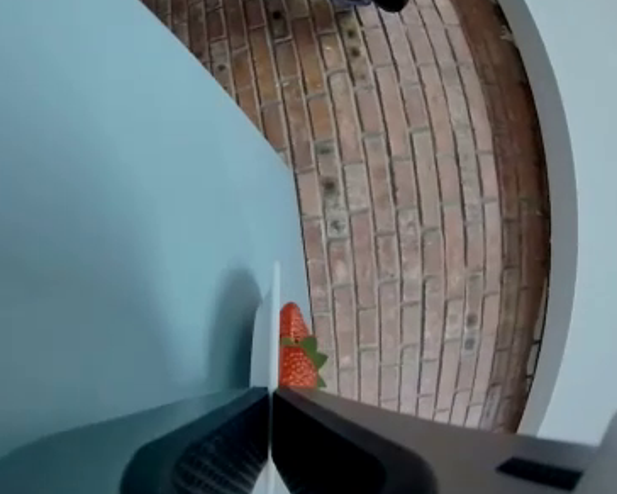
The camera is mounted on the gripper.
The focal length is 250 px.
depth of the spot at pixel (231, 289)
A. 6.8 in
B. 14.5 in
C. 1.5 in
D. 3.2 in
A. 6.8 in
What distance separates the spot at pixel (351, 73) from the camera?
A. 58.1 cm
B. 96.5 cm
A. 58.1 cm
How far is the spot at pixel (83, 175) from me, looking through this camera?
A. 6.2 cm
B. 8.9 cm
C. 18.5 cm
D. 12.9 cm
A. 6.2 cm
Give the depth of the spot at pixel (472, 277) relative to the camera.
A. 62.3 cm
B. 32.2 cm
A. 62.3 cm
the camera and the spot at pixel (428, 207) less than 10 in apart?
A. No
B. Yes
A. No
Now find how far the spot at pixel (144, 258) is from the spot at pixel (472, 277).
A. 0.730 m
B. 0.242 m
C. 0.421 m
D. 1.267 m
A. 0.730 m
